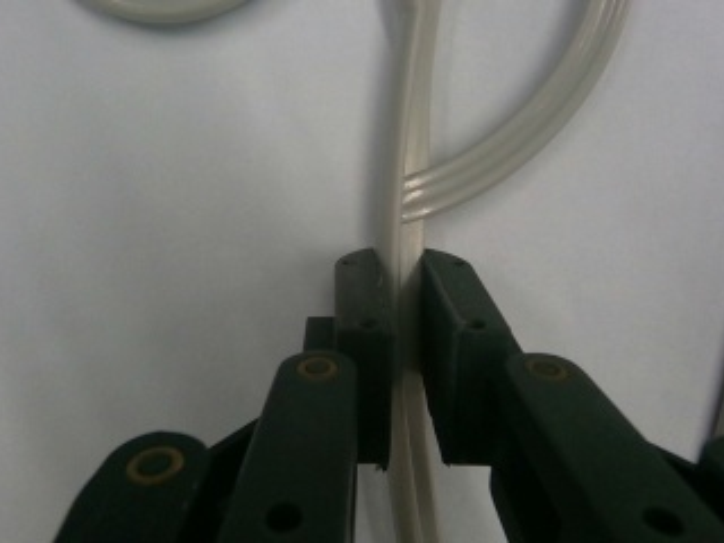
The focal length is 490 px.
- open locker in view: No
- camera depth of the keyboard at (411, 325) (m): Not visible
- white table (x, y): (100, 227)
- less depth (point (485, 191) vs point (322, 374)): point (322, 374)
